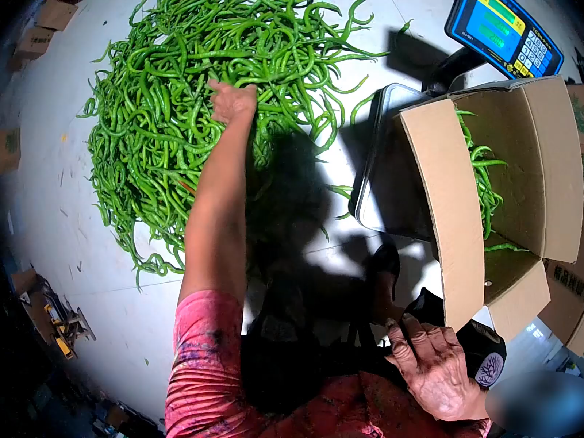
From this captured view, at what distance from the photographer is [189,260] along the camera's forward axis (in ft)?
0.747

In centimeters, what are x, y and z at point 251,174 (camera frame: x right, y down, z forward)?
(-10.1, -11.1, 54.4)

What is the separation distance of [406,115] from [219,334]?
10.84 inches

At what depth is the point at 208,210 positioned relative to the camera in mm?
242

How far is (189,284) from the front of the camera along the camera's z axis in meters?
0.213

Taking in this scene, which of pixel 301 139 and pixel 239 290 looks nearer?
pixel 239 290

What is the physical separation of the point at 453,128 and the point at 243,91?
0.350 meters

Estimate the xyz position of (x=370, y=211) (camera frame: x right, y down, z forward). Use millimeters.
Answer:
(174, -17, 477)

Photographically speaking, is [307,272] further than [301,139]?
Yes

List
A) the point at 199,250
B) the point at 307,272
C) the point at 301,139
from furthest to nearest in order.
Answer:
1. the point at 307,272
2. the point at 301,139
3. the point at 199,250

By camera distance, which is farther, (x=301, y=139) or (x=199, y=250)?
(x=301, y=139)

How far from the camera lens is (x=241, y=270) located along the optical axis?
25.1 cm

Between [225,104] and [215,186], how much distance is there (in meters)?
0.212

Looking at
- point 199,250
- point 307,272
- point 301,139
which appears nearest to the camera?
point 199,250

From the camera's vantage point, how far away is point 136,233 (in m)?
0.653

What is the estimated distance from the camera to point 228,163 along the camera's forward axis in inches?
10.93

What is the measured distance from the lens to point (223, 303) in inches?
7.95

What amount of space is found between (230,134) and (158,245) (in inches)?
21.53

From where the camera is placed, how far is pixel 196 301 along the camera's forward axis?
0.650ft

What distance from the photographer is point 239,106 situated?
35.5cm

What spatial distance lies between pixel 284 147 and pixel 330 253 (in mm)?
309

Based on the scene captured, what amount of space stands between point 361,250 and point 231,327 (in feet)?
1.558

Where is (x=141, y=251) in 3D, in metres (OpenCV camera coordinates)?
(-0.531, 0.112, 0.658)
